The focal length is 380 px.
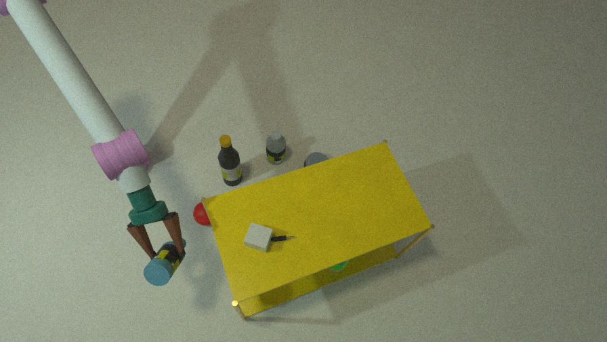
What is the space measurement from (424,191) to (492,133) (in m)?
0.37

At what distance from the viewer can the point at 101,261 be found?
1065mm

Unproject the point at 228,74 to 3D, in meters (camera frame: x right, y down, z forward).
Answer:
(-0.273, -0.352, 1.395)

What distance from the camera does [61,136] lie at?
4.036ft

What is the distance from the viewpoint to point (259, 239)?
0.81m

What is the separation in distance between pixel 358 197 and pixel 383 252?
30.4 cm

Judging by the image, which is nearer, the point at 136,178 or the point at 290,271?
the point at 136,178

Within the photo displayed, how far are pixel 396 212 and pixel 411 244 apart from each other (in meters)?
0.16

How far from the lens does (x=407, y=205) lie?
903 mm

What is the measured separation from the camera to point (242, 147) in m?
1.26

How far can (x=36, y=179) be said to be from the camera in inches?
45.62

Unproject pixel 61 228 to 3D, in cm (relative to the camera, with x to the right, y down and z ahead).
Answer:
(-69.5, 16.4, 109.8)

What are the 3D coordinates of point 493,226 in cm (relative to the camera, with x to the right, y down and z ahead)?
(59.6, 17.5, 120.1)

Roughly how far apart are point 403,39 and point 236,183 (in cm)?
90.5

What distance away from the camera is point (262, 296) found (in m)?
1.04

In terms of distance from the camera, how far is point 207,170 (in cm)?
121.5

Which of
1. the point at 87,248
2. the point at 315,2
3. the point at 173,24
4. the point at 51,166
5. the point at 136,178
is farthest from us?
the point at 315,2

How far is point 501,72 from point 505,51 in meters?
0.12

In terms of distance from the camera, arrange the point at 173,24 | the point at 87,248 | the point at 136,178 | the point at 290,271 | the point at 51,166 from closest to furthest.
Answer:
the point at 136,178 < the point at 290,271 < the point at 87,248 < the point at 51,166 < the point at 173,24

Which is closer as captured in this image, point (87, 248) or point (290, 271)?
point (290, 271)

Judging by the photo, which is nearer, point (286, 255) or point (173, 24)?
point (286, 255)

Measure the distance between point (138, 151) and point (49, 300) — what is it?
0.61m

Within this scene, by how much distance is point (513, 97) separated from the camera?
1.45 metres
